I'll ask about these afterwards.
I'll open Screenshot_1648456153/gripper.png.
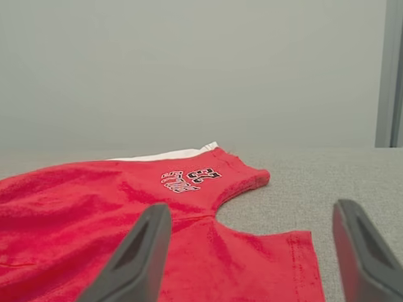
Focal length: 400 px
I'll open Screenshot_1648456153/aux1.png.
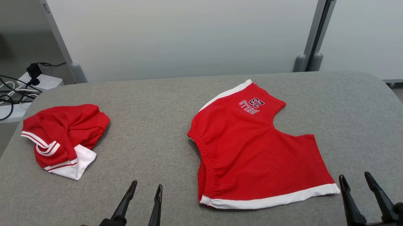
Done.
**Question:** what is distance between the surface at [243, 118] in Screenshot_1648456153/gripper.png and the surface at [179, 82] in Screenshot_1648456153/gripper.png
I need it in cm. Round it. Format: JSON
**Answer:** {"estimate_cm": 15}

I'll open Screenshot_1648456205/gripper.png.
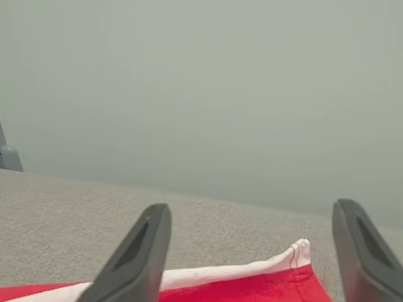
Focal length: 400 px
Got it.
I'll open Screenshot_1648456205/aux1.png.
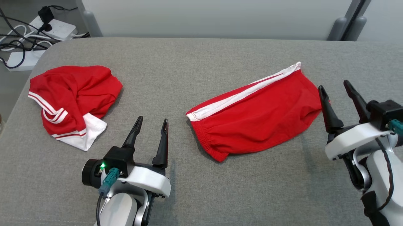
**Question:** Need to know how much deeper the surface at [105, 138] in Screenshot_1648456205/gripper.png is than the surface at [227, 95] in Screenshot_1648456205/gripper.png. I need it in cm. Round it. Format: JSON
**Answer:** {"estimate_cm": 14}

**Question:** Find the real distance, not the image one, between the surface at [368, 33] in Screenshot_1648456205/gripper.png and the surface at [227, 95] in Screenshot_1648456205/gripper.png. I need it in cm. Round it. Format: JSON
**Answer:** {"estimate_cm": 24}

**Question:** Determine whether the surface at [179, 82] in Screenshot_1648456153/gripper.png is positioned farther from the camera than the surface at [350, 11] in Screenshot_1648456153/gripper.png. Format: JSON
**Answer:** {"estimate": true}

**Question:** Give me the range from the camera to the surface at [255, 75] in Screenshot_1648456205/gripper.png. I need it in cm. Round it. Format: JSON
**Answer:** {"estimate_cm": 66}

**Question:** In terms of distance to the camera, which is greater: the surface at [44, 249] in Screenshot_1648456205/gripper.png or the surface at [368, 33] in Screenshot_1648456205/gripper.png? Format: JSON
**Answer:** {"estimate": "surface at [368, 33] in Screenshot_1648456205/gripper.png"}

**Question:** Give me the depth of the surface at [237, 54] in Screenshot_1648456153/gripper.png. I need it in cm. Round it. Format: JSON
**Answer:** {"estimate_cm": 81}

